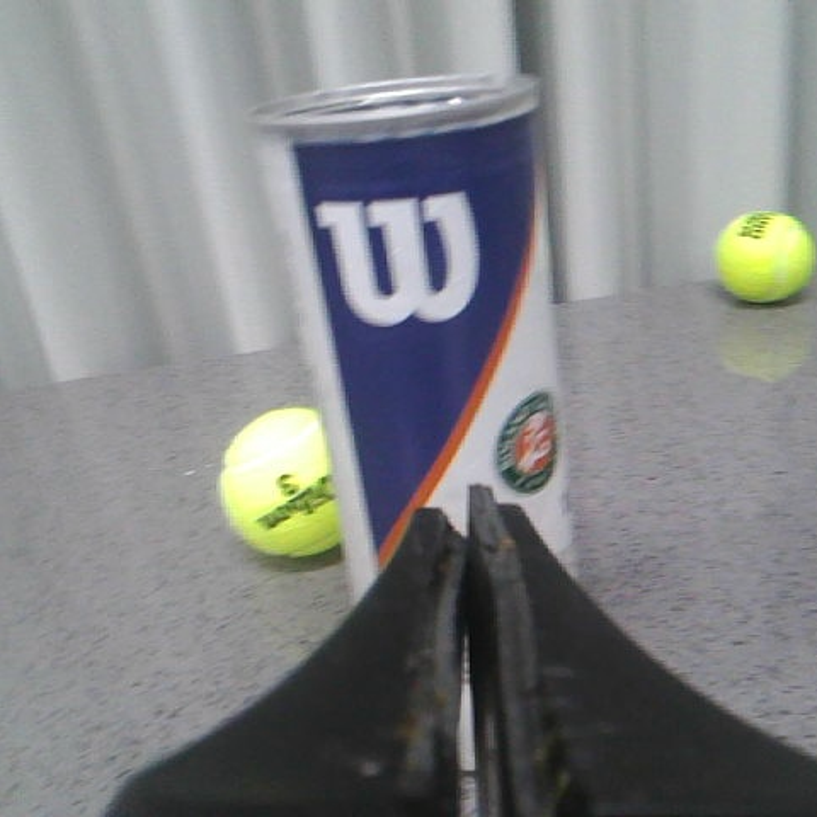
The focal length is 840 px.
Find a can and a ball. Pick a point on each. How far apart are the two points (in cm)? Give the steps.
Can: at (405, 186), depth ≈ 18.6 cm
Ball: at (278, 497), depth ≈ 35.0 cm
Gap across the image ≈ 11.3 cm
Depth gap = 35.0 - 18.6 = 16.4 cm
Straight-line distance = √(gap across the image² + depth gap²) = √(11.3² + 16.4²) = 19.9 cm
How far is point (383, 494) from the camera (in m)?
0.223
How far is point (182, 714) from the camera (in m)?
0.303
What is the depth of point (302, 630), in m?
0.337
